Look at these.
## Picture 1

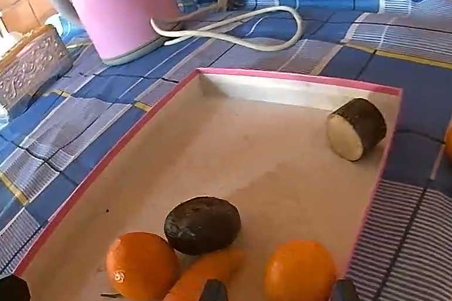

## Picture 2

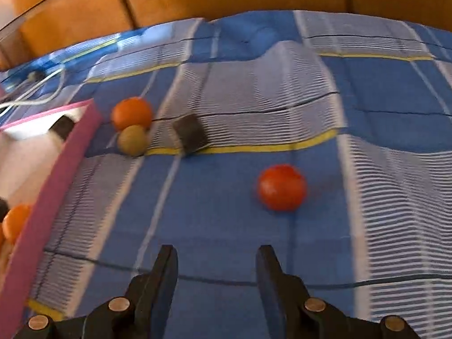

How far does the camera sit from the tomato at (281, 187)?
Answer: ~6 inches
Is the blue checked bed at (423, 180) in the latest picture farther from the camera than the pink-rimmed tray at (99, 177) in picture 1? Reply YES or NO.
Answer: NO
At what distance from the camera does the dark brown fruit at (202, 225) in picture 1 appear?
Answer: ~7 inches
